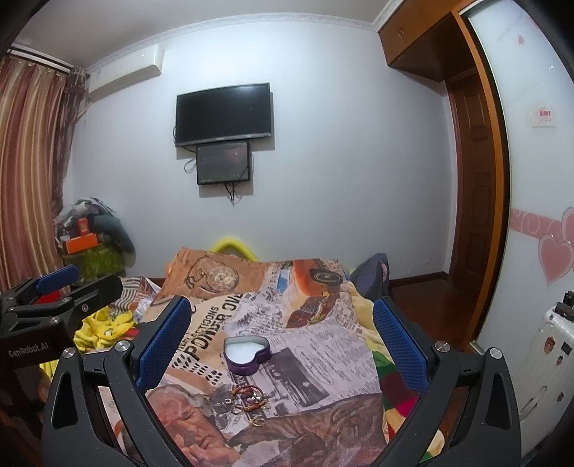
From the camera's point of view, is the spot at <174, 305> or the spot at <346, 297> farther away? the spot at <346, 297>
Find the distance between the spot at <458, 235> and the camera. Measure in cm. roughly 159cm
What depth would a depth sensor at the camera report for the spot at <149, 170>? Measure in cm. roughly 152cm
How far does the spot at <432, 114> lie from the point of view of this shot? Measure in cm. roughly 147cm
